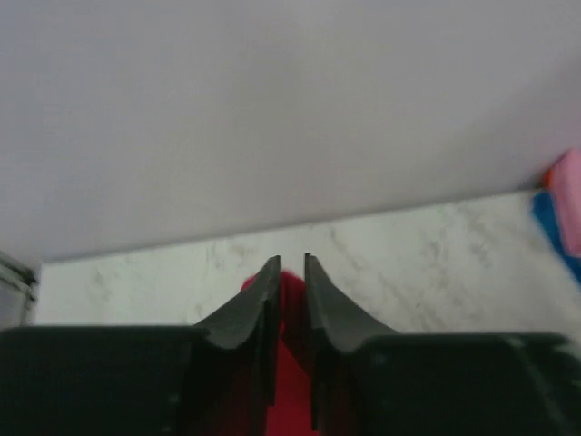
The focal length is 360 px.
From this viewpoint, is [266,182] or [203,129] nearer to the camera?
[203,129]

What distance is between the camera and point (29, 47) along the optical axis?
28.1cm

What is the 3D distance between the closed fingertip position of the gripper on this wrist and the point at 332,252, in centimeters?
45.4

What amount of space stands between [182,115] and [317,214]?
0.323m

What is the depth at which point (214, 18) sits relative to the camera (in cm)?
29.2

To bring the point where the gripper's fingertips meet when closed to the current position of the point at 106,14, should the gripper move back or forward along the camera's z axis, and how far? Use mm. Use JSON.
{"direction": "forward", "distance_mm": 122}

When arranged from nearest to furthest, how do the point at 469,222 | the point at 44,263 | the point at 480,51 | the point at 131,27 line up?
the point at 131,27
the point at 480,51
the point at 44,263
the point at 469,222

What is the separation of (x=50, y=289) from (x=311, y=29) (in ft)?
1.722

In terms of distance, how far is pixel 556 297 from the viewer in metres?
0.586

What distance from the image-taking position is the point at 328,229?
2.023ft

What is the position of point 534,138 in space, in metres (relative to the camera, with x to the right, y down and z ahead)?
(0.385, -0.131, 0.568)

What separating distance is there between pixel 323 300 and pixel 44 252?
61.5 centimetres

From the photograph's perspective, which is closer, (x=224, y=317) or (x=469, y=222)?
(x=224, y=317)

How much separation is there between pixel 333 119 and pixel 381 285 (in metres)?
0.285

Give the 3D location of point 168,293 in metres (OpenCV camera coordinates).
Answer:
(-0.196, 0.114, 0.546)

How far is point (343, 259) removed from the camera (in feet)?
1.944

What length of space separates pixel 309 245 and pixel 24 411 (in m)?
0.573

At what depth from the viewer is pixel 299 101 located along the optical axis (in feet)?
1.292

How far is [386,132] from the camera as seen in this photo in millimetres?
475

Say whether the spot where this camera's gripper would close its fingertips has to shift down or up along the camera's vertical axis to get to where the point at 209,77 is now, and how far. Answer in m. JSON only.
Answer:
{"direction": "up", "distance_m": 0.155}

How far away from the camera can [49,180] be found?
41.9cm

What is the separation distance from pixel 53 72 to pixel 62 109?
0.043m

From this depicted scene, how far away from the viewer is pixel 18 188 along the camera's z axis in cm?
42.0

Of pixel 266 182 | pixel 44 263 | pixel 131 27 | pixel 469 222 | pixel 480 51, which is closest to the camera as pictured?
pixel 131 27

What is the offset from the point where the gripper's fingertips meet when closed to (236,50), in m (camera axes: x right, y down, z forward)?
(-0.052, -0.172, 0.173)

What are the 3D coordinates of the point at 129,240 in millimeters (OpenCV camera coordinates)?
(-270, 34, 575)
